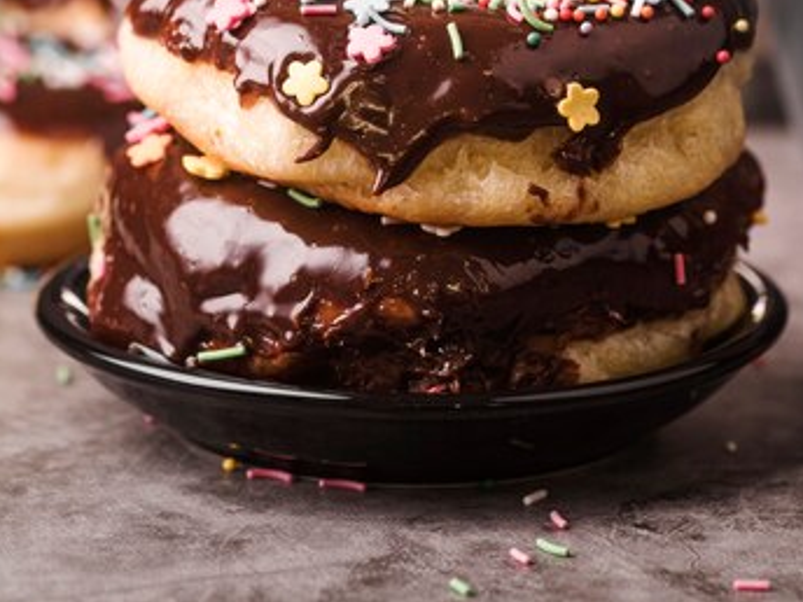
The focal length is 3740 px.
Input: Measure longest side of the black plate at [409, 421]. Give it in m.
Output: 0.107 m
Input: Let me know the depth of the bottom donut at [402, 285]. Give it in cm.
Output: 55.9 cm
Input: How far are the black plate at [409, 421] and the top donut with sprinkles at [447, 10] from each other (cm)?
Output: 6.2 cm
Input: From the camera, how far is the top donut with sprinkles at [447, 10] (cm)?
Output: 56.8 cm
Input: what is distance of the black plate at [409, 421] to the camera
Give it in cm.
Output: 56.0 cm
